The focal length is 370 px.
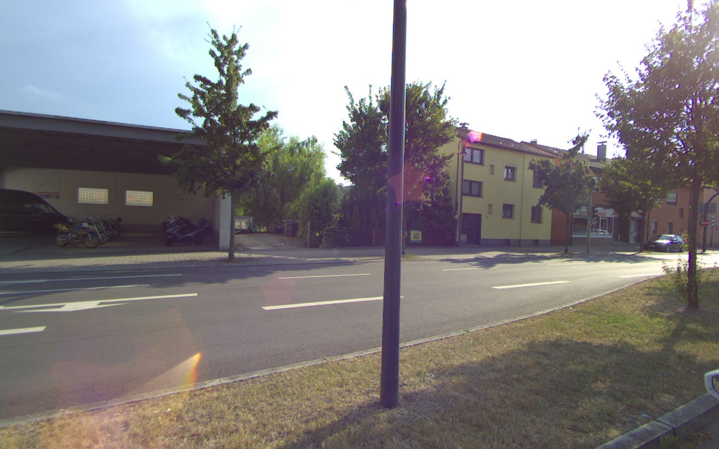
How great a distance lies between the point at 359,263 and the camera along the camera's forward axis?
45.3 ft

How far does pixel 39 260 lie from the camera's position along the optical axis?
12.1m

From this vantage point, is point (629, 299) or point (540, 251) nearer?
point (629, 299)

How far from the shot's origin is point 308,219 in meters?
23.1

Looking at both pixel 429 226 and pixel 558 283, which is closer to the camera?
pixel 558 283

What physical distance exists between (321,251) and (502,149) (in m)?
17.1

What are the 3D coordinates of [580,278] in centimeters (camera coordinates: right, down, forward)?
(653, 154, 1091)

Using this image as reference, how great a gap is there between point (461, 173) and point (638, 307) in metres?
19.8

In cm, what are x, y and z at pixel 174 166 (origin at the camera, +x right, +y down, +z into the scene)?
(-692, -208, 1402)

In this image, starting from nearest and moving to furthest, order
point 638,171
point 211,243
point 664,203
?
point 638,171 → point 211,243 → point 664,203

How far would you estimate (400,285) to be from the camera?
915cm

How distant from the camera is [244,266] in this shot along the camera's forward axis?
1240 cm

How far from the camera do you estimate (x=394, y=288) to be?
28.4 ft

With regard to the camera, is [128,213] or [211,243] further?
[128,213]

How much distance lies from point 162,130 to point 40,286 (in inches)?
384

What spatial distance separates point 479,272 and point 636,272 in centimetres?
578

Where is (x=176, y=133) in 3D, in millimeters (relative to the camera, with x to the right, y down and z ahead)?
(-6625, -3165, 13500)

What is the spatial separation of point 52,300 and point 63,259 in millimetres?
7193

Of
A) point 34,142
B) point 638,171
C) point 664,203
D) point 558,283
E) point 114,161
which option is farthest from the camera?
point 664,203

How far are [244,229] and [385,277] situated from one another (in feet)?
63.2

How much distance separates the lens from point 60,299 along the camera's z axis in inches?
265

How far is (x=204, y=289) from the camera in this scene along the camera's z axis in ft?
26.2

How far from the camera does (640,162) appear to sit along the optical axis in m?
7.22
